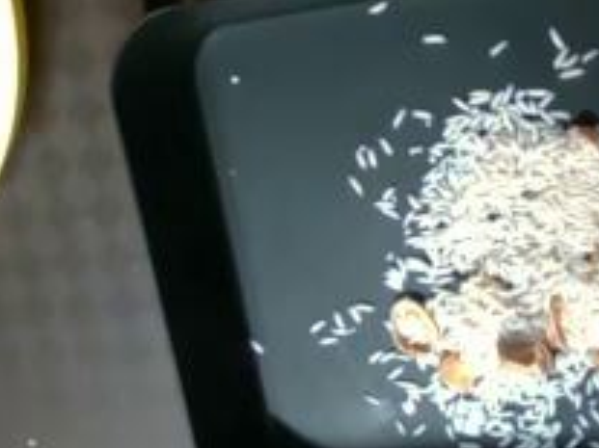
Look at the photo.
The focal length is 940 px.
**Question:** What's the length of the vector from the surface at (137, 426) to the surface at (15, 39)? (in inches)
**Answer:** 5.8 inches

**Question:** Distance from the surface at (597, 82) to the surface at (455, 39)? (in inches)
**Answer:** 1.7 inches

**Question:** Need depth of the surface at (137, 426) from the camera. (in inches)
**Answer:** 14.0 inches

**Question:** the depth at the surface at (476, 414)? (in inches)
**Answer:** 12.4 inches

